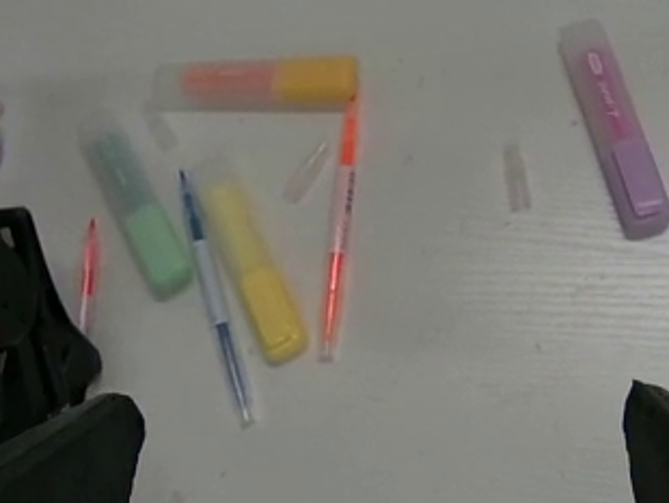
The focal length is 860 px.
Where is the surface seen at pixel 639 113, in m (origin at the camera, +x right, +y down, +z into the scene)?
(0.157, -0.071, 0.430)

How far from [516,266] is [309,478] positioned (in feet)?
0.480

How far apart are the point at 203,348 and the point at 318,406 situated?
70 mm

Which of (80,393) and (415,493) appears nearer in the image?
(415,493)

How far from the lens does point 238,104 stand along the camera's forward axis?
1.590 feet

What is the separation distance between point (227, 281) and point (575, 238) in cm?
18.2

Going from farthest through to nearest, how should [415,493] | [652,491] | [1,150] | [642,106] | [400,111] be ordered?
1. [1,150]
2. [400,111]
3. [642,106]
4. [415,493]
5. [652,491]

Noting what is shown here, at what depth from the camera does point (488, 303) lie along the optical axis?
42.0cm

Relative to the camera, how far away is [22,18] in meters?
0.547

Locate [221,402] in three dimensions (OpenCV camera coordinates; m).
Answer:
(-0.057, 0.077, 0.439)

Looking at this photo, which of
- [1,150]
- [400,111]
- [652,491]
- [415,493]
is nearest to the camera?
[652,491]

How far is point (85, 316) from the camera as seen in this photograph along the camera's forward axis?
47.3 centimetres

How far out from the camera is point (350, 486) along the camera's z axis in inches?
16.10

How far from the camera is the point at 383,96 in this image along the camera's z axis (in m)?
0.469

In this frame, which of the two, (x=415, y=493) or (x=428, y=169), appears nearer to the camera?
(x=415, y=493)

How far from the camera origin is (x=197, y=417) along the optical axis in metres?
0.439

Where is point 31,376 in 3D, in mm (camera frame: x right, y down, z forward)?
(-123, 52, 357)

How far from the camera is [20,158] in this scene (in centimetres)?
51.5

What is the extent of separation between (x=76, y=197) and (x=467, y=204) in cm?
22.2

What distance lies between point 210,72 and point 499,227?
0.184 m

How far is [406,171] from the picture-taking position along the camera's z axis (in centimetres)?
45.2

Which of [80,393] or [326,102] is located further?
[326,102]

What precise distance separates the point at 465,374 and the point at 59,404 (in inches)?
7.32
